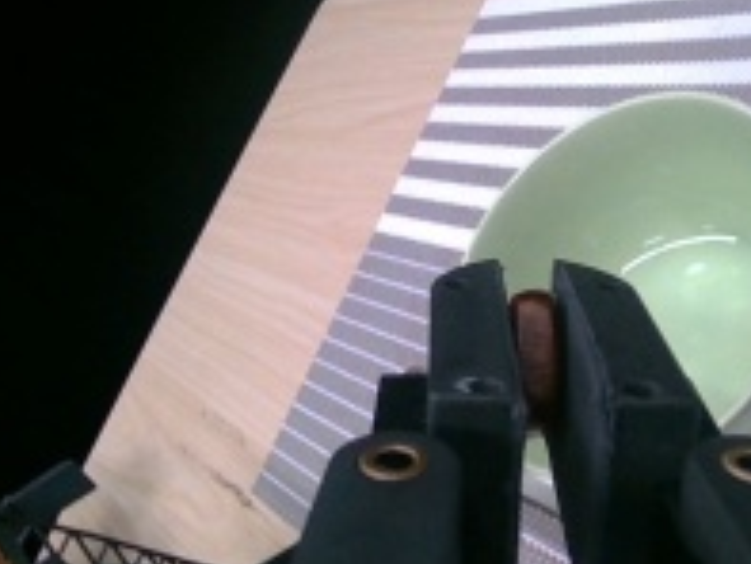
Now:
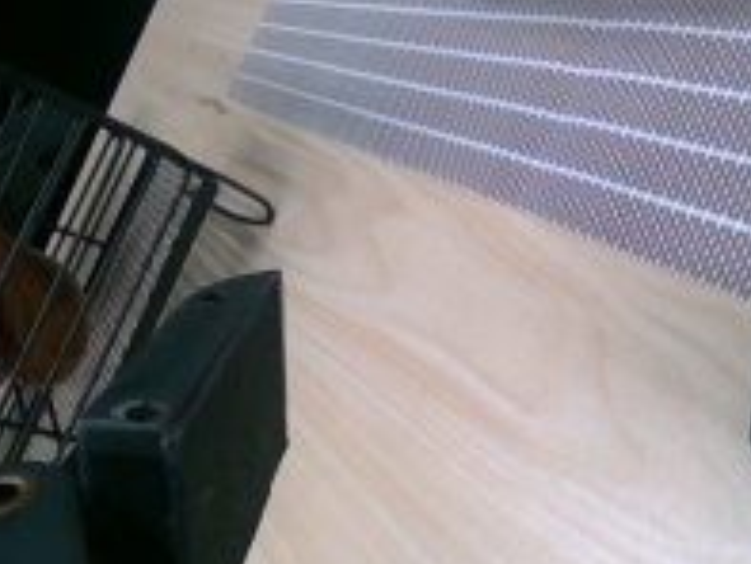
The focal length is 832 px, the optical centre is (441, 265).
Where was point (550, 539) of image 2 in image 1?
out of view
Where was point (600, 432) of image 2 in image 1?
out of view
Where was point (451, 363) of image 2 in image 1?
out of view
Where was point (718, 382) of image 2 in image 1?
out of view
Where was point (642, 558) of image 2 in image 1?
out of view
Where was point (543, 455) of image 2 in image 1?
out of view
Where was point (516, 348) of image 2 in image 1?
out of view
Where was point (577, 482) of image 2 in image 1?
out of view
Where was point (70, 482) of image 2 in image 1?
on the gripper
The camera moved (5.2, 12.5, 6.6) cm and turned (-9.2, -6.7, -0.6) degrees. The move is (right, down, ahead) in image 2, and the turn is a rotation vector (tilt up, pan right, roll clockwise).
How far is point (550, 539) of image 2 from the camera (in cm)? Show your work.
Match in image 1: out of view, so can't triangulate
Depth by eye ≈ 16.9 cm
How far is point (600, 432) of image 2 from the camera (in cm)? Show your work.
Match in image 1: out of view, so can't triangulate
Depth by eye ≈ 16.8 cm
